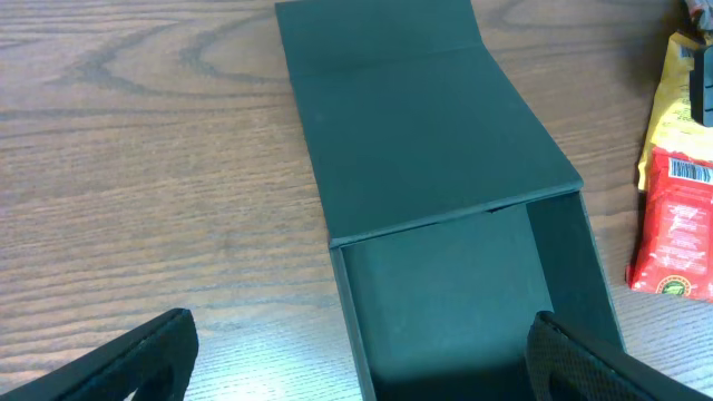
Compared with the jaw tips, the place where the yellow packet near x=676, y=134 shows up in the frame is higher.
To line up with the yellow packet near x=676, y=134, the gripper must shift right.
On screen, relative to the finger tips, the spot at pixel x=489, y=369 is lower.
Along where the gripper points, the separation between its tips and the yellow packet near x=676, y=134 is 10.8 inches.
